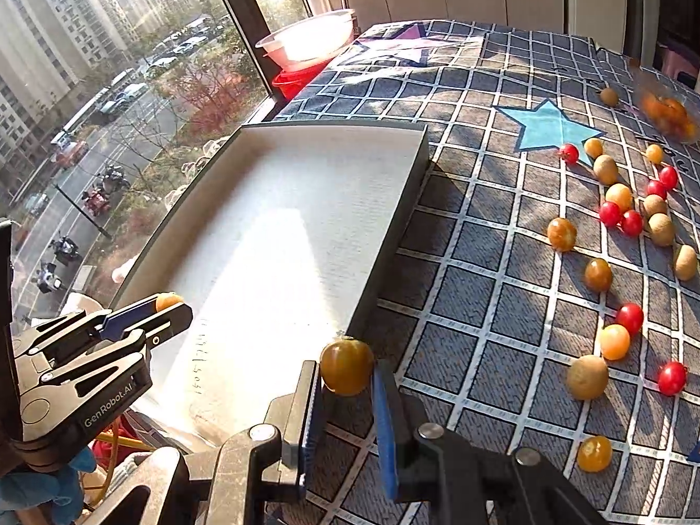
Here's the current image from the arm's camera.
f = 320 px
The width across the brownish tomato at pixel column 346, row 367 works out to 0.02 m.
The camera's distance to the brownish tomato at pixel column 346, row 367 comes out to 0.11 m.
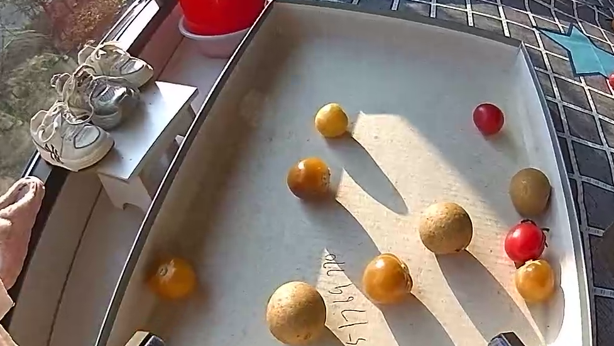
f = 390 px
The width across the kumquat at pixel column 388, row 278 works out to 0.02 m.
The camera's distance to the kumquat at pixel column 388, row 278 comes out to 0.17 m.
